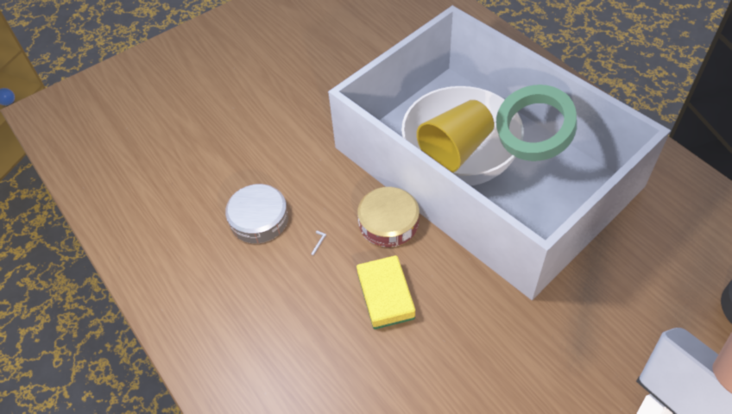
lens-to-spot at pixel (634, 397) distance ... 812 millimetres
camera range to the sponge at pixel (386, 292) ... 882 millimetres
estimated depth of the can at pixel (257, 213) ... 955 millimetres
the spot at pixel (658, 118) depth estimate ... 2332 millimetres
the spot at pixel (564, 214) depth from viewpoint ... 968 millimetres
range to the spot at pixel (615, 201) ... 909 millimetres
